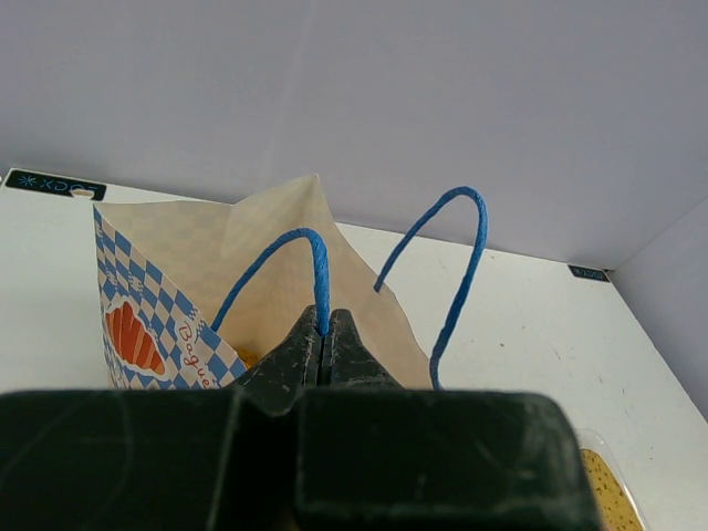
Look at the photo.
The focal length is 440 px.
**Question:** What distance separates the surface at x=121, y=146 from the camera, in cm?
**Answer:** 57.4 centimeters or so.

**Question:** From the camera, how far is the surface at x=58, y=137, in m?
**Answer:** Roughly 0.551 meters from the viewpoint.

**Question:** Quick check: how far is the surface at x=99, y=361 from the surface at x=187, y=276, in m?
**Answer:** Just about 0.226 meters.

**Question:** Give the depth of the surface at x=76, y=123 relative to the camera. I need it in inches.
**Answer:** I'd estimate 21.3 inches.

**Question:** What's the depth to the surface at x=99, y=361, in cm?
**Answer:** It's about 44.9 centimeters away.

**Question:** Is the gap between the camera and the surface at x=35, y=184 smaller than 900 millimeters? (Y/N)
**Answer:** Y

